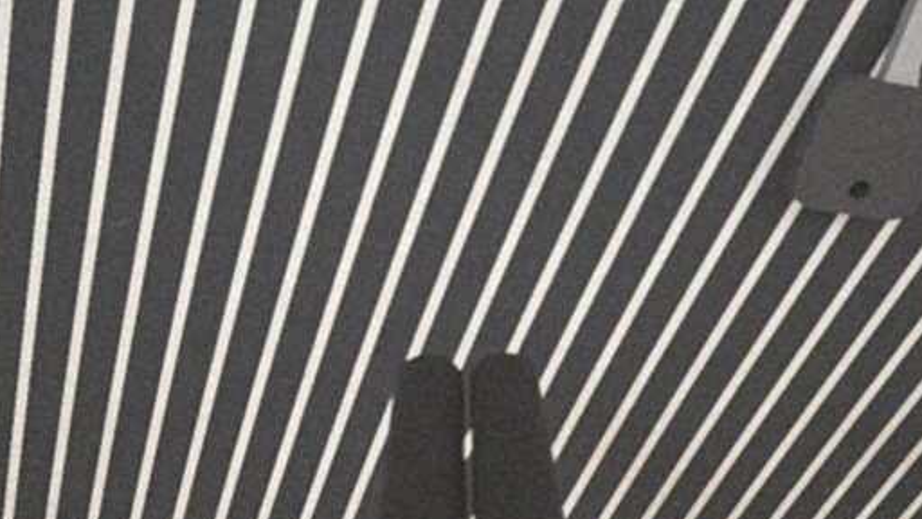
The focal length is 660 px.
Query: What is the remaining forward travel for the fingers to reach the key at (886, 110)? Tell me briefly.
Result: 3.8 cm.
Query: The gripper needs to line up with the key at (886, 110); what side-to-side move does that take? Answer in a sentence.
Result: My estimate is 7.8 cm to the right.
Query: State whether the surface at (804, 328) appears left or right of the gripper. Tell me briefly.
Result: Right, I think.
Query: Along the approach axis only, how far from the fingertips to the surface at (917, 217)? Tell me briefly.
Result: Approx. 4.2 cm.
